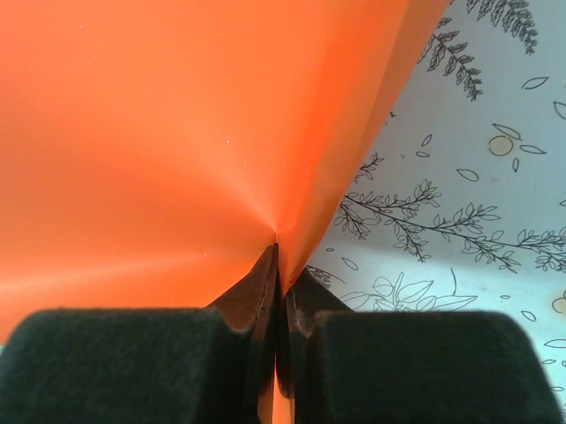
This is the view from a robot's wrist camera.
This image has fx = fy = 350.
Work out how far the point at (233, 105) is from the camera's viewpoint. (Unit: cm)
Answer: 14.3
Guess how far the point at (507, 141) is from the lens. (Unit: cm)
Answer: 12.1
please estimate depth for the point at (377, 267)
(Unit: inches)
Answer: 6.2
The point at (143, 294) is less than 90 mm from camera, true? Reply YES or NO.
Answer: NO.
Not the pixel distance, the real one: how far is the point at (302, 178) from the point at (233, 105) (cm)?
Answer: 4.1
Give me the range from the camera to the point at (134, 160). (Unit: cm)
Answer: 15.9
